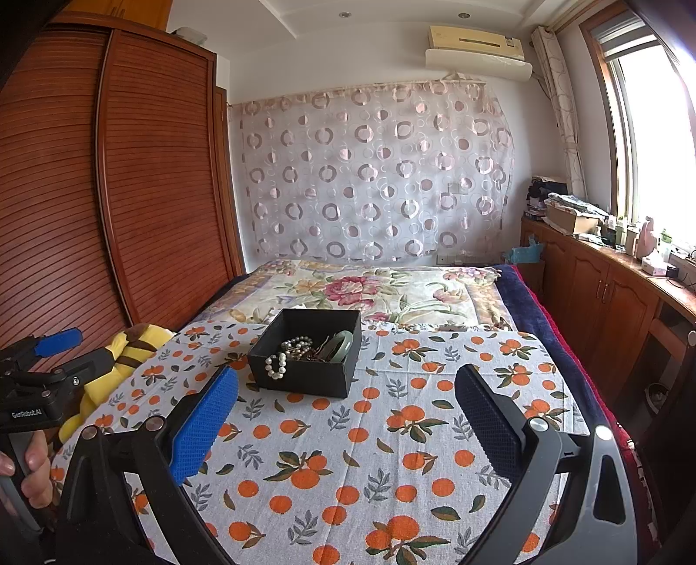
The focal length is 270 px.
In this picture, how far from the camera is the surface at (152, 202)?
I'd estimate 83.7 centimetres.

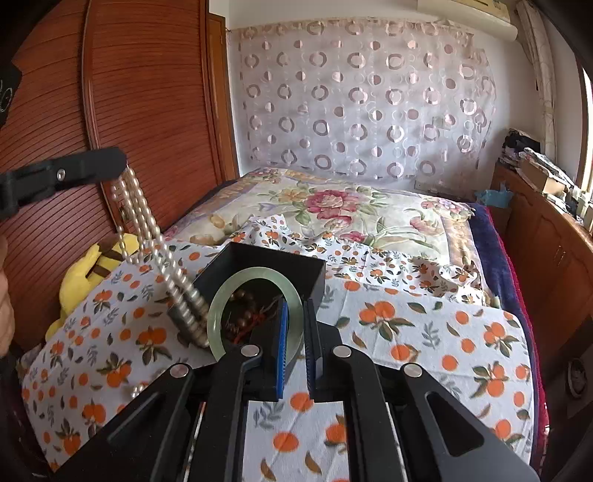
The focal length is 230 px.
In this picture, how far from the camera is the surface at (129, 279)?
I'd estimate 32.2 centimetres.

